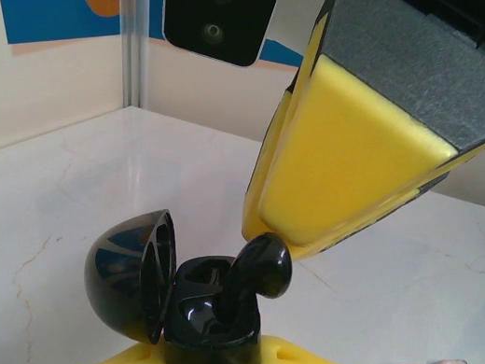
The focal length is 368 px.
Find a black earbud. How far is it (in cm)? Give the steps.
Pixel: (259, 266)
Opposite edges: (223, 290), (289, 255)
Span in pixels = √((289 - 223)² + (290 - 255)²) = 75 px
Real span ≈ 1.7 cm
Distance = focal length · real span / span in pixels = 368 · 1.7 / 75 = 8.3 cm
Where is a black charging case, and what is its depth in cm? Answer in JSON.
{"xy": [211, 346], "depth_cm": 7.1}
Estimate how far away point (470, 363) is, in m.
0.292
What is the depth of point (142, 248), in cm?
8.0
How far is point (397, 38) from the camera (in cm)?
8.1
